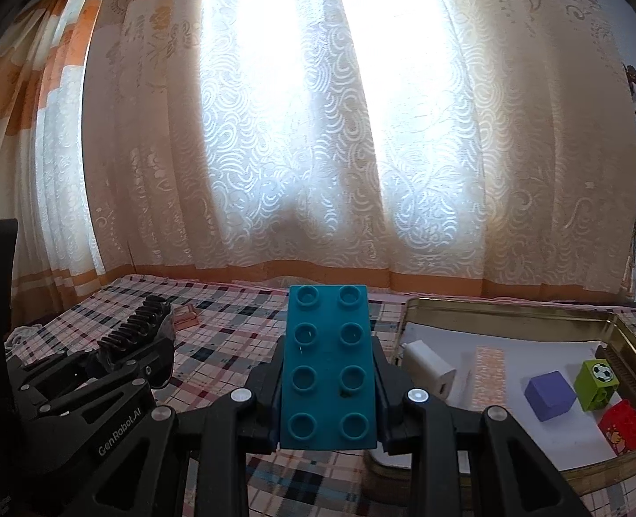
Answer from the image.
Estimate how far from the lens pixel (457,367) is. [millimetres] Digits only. 219
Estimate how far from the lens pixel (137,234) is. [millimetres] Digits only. 517
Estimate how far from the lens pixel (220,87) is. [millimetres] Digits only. 344
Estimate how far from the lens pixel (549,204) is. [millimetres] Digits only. 268
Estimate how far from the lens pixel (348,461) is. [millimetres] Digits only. 151
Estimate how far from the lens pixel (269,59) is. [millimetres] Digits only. 332
